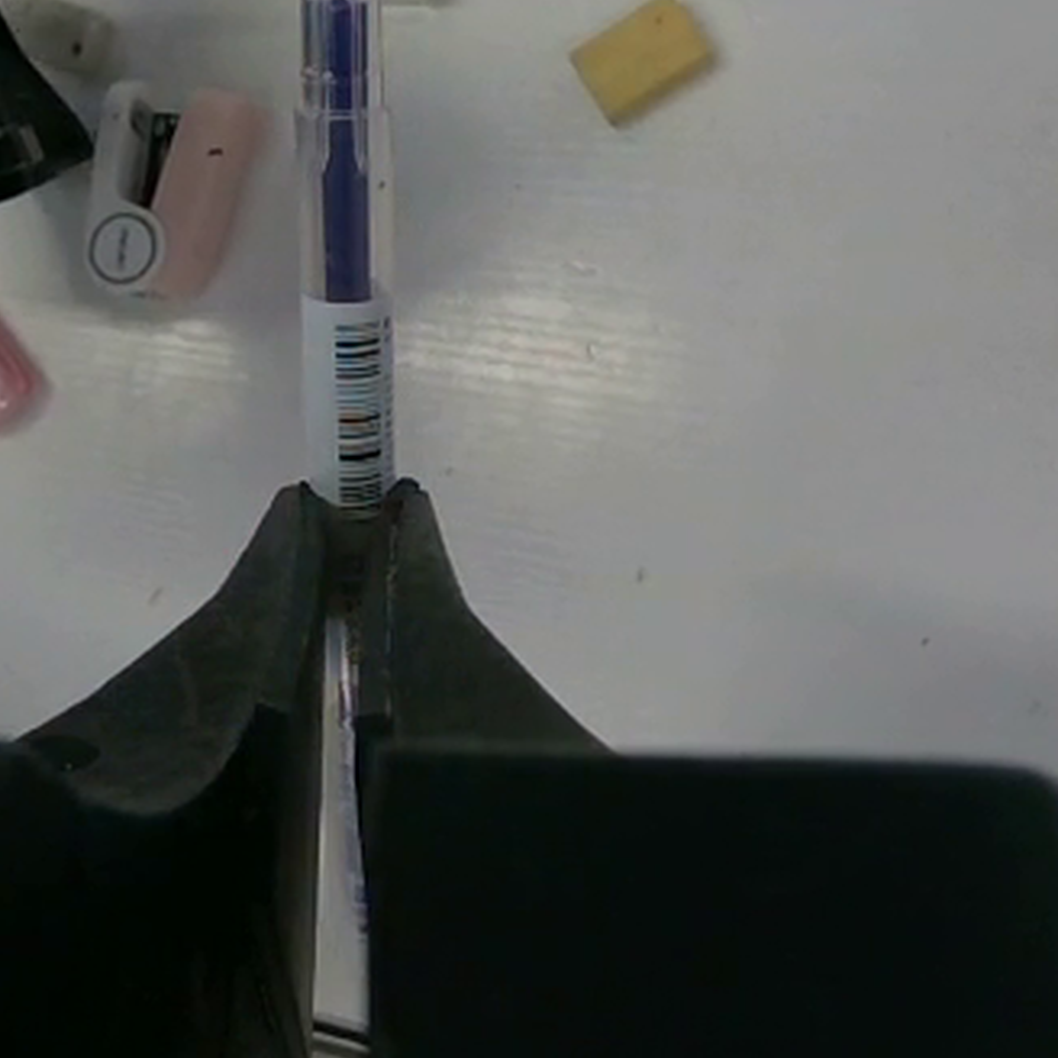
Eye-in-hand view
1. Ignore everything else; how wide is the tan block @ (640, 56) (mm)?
About 25 millimeters.
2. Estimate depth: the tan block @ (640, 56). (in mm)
The tan block @ (640, 56) sits about 341 millimeters away.
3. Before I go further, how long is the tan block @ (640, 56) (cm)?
I'd say 3.5 centimeters.
